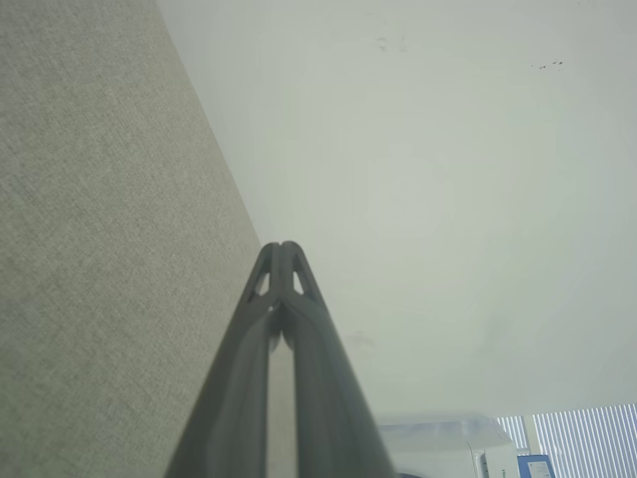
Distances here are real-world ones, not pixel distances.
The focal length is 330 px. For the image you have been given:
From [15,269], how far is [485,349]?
1.036m

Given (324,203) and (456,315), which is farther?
(456,315)

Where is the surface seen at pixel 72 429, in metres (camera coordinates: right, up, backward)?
(-0.118, -0.092, -0.146)

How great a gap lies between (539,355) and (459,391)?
26.5 cm

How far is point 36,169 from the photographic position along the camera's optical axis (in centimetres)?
14.6

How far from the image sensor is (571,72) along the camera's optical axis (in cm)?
51.8

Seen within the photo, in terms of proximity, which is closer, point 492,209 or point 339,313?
point 492,209

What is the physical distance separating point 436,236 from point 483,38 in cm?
37.2

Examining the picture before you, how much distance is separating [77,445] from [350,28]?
0.568 m

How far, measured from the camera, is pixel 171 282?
237 mm

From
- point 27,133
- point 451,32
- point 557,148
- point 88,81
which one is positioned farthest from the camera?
point 557,148

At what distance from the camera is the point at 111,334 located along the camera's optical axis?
0.175 metres

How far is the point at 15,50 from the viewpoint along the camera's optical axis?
143 mm

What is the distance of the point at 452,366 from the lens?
979mm

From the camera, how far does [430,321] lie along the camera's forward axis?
873mm

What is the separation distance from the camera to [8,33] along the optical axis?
0.460 feet

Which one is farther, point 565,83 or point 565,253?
point 565,253

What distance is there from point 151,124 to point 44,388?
0.648 ft

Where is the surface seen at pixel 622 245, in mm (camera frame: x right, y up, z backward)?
(641, -15, -713)

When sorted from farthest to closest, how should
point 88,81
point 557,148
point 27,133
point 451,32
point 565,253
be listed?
1. point 565,253
2. point 557,148
3. point 451,32
4. point 88,81
5. point 27,133

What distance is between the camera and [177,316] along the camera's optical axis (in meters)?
0.237

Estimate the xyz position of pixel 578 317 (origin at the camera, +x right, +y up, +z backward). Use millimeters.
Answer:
(628, -188, -823)

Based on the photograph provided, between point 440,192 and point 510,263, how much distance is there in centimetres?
26.1
